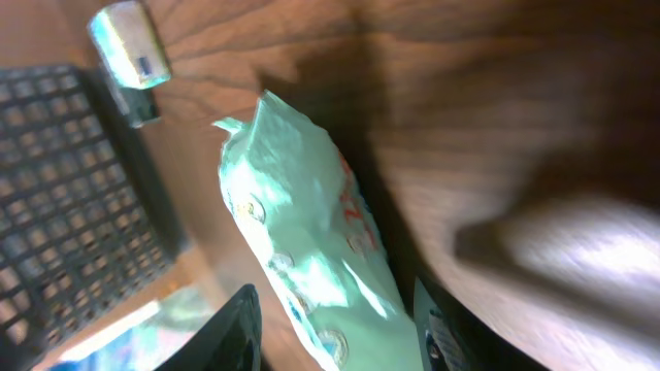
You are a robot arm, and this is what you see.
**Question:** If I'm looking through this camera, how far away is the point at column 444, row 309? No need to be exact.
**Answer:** 7 centimetres

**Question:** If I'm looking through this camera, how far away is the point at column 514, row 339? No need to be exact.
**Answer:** 9 centimetres

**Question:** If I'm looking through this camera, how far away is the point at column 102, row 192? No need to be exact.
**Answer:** 47 centimetres

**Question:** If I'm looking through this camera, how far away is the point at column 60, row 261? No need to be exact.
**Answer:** 44 centimetres

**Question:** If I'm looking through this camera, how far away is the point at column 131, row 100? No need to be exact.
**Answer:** 31 centimetres

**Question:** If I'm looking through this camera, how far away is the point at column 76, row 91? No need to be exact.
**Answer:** 43 centimetres

